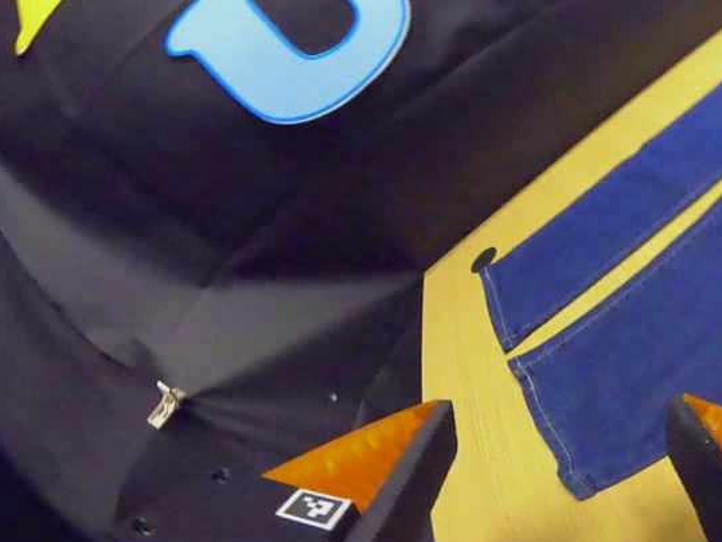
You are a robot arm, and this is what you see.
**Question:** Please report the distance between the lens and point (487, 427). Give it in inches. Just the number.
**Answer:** 16.0

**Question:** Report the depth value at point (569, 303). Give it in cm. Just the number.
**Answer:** 41.7

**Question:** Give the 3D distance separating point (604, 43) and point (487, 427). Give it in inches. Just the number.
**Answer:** 25.8

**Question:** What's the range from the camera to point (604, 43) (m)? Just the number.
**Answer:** 0.511

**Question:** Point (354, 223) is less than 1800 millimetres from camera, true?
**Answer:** yes

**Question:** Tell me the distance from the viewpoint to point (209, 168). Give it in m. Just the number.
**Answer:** 0.669

